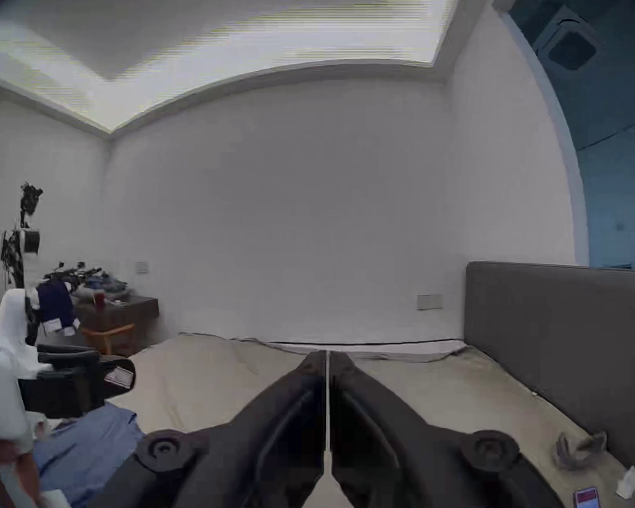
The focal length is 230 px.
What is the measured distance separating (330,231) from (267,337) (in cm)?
80.7

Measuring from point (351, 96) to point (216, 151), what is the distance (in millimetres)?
1058

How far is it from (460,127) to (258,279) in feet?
5.645

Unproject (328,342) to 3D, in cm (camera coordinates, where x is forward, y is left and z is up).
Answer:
(141.9, -6.6, -55.9)

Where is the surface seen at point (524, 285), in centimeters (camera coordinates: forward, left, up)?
(71.0, -85.1, -12.6)

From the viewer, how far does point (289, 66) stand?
1350mm

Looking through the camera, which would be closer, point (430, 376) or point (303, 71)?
point (430, 376)

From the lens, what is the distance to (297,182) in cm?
146.2

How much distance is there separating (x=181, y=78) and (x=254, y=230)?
1.646 meters

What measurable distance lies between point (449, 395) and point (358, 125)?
5.229 ft

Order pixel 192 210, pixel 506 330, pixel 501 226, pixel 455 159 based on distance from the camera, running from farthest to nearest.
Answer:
pixel 192 210, pixel 455 159, pixel 501 226, pixel 506 330

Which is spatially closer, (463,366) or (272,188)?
(463,366)

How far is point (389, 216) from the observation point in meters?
1.369

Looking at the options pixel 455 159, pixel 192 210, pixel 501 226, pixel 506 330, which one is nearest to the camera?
pixel 506 330

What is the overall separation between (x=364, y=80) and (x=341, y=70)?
0.602 ft

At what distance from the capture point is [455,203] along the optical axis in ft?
4.240

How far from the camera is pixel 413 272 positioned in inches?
52.97

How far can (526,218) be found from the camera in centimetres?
77.9

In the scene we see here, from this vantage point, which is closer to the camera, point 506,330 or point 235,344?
point 506,330

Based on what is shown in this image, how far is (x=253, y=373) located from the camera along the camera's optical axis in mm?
1017

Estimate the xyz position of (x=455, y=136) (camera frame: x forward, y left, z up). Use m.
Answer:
(1.275, -0.924, 0.804)

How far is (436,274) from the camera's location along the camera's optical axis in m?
1.322

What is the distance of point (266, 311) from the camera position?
1.477 meters
